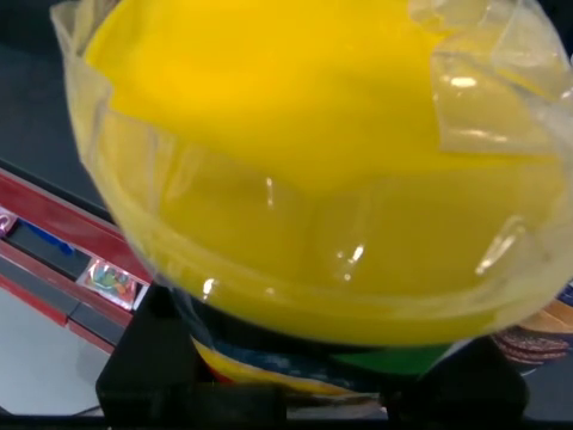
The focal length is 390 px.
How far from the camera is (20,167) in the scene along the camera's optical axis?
1.123 ft

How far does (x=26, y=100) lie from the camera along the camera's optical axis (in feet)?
1.297

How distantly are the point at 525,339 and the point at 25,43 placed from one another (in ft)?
1.883

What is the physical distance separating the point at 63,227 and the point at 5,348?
1.027 m

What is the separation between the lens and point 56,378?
1.025 m

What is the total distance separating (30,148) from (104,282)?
0.411 m

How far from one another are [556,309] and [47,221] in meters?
0.371

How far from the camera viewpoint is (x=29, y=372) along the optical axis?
3.386 ft

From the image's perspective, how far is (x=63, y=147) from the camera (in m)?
0.356

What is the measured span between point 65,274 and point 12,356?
56.2cm

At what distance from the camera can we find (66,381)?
1.020 m

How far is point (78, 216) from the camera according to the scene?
12.52 inches

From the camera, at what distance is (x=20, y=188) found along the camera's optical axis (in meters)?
0.338

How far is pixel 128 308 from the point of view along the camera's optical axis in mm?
693

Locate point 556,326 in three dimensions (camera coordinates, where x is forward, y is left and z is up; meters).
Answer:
(0.187, -0.122, -0.051)

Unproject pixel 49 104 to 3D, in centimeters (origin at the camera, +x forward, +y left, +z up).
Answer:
(39.0, 24.8, 11.6)

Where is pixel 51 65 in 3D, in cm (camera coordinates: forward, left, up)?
(42.7, 26.8, 17.2)
